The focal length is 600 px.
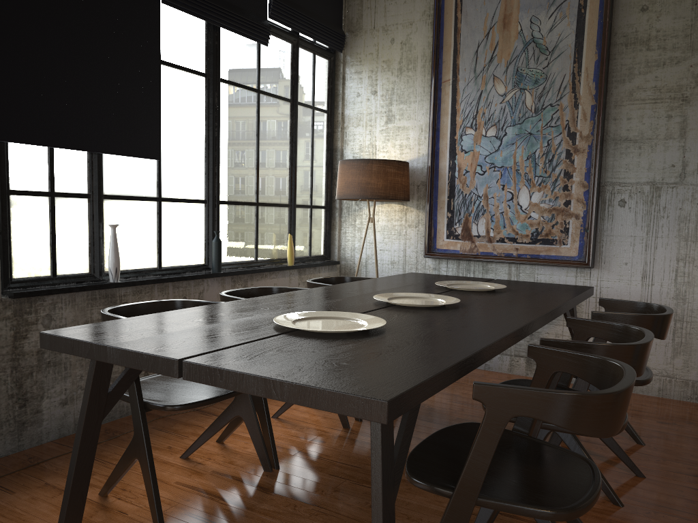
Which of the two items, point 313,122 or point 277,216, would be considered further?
point 313,122

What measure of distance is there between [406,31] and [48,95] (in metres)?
3.79

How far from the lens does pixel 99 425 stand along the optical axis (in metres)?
2.67

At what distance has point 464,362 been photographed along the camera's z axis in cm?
224

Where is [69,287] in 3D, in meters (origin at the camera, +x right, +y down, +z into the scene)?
(-1.80, 0.04, 3.90)

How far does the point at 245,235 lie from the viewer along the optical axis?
18.3 feet

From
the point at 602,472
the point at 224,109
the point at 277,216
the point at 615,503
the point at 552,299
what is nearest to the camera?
the point at 615,503

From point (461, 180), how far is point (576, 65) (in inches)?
56.6

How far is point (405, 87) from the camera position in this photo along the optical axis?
248 inches

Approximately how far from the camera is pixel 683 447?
4132 mm

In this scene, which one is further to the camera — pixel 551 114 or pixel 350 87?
pixel 350 87

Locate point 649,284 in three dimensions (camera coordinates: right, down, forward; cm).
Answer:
(264, 4, 529)

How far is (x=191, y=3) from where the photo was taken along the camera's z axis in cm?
465

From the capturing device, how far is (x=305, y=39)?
6.13 meters

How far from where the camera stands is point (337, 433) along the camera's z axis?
13.8 feet

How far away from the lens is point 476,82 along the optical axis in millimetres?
5862

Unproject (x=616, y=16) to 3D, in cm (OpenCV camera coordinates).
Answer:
(233, -231, 526)

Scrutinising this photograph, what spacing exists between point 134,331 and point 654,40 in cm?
489

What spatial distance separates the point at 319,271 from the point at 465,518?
467cm

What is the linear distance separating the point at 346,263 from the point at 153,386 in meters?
3.84

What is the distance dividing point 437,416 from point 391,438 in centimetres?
278

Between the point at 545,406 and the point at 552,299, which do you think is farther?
the point at 552,299

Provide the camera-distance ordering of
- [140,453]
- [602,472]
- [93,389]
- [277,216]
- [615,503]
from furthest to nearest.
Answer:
[277,216], [602,472], [615,503], [140,453], [93,389]
